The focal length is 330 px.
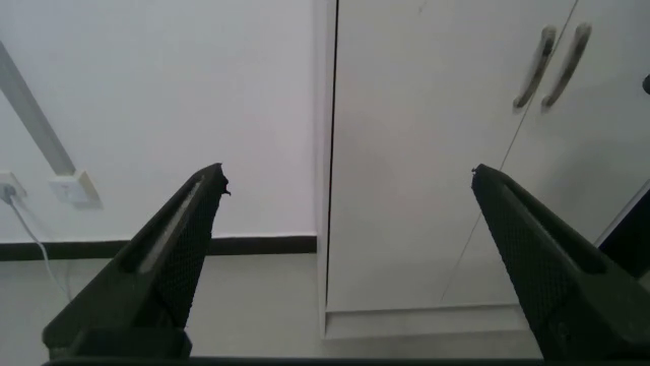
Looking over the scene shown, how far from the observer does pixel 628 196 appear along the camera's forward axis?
47.5cm

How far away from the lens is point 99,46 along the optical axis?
1.729 ft

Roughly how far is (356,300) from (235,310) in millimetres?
304

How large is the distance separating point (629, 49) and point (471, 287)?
0.438 meters

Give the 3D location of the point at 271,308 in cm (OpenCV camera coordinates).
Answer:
(-11.3, 27.6, 75.3)

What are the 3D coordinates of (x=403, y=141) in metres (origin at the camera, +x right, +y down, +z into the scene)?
(0.097, -0.054, 0.387)

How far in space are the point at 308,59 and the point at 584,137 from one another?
0.418 m

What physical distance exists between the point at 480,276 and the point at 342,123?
418 millimetres

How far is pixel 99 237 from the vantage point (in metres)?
0.778

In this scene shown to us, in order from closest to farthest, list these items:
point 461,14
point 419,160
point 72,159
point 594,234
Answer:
point 461,14 < point 419,160 < point 594,234 < point 72,159

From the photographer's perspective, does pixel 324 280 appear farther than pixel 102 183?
No

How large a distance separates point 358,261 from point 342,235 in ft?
0.242

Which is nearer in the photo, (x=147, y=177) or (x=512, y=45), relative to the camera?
(x=512, y=45)

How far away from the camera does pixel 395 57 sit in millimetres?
323

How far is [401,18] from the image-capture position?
30.1cm

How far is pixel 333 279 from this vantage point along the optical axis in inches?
21.88

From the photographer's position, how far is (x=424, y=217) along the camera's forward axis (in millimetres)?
473

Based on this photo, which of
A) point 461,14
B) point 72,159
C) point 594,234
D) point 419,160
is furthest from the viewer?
point 72,159

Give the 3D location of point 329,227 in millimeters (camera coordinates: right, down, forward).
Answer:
(12, 56, 471)

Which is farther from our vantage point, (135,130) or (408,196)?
(135,130)

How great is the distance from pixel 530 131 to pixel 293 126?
15.60 inches

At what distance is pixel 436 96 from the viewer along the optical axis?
35.3cm

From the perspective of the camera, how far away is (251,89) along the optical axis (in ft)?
1.932
